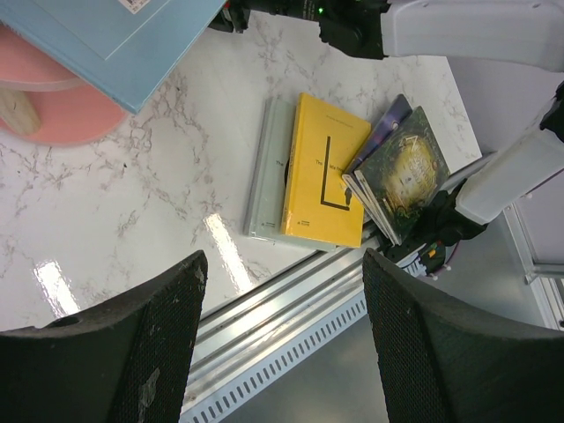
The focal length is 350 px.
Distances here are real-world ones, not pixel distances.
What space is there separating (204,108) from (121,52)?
0.853 ft

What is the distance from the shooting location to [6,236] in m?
0.39

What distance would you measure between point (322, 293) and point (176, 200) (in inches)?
10.50

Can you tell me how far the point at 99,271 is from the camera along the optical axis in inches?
16.71

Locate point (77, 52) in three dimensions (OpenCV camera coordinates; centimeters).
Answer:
(-14.2, -10.9, 23.2)

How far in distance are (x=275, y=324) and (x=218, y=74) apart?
1.258 ft

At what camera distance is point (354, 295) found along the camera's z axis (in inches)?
22.82

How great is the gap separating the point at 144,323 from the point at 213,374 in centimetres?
43.4

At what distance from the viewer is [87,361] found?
0.06m

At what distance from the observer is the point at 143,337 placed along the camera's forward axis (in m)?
0.09

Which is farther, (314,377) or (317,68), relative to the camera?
(317,68)

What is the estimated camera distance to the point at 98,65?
0.775 ft

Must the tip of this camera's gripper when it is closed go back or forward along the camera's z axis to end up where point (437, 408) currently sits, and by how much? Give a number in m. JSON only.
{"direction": "back", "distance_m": 0.075}

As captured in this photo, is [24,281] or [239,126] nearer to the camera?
[24,281]

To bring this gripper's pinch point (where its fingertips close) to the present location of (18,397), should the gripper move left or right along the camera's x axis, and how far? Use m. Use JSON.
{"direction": "left", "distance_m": 0.038}

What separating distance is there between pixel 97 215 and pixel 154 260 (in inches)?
3.54

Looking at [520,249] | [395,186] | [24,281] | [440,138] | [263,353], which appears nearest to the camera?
[24,281]

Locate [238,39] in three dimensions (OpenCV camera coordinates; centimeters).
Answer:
(-7.5, -27.0, 53.3)

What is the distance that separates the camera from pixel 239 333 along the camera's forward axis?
492mm

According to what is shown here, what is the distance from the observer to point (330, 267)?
22.29 inches

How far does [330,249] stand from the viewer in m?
0.56

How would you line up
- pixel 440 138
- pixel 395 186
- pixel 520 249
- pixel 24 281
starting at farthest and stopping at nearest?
pixel 520 249
pixel 440 138
pixel 395 186
pixel 24 281

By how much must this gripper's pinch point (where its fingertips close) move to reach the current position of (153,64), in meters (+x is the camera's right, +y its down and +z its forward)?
(-0.096, -0.128, 0.103)

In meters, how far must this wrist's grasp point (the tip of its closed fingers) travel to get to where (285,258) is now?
0.39

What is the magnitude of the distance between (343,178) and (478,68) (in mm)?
450

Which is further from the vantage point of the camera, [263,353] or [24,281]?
[263,353]

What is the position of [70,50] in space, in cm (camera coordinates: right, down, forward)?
(-14.6, -10.9, 23.0)
